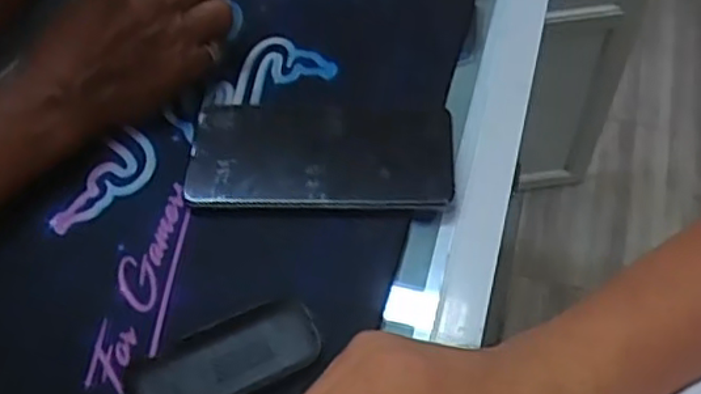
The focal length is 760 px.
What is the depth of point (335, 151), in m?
0.490
